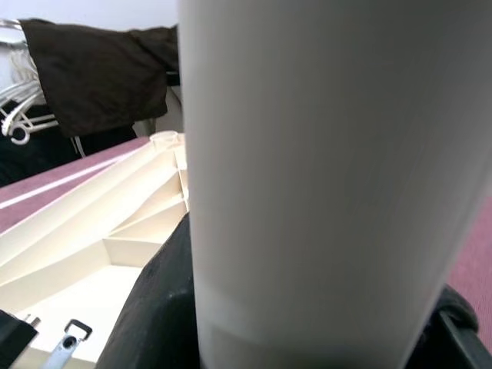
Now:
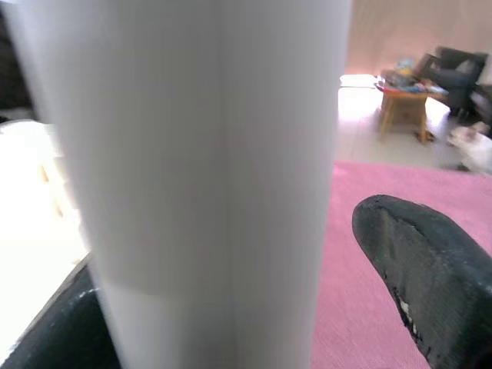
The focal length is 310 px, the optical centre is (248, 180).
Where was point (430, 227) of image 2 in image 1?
on the gripper
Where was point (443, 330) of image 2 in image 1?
out of view
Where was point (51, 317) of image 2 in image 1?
on the gripper
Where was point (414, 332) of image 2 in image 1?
on the gripper
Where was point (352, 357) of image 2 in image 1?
out of view
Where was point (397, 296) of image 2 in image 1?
on the gripper
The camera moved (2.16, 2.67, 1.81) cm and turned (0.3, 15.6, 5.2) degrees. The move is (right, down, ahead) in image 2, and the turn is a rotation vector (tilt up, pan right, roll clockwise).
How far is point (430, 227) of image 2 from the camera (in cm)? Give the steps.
Match in image 1: it moves with the camera, so can't triangulate
Depth ~ 7.0 cm
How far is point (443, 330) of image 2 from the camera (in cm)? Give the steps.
Match in image 1: out of view, so can't triangulate
Depth ~ 6.3 cm
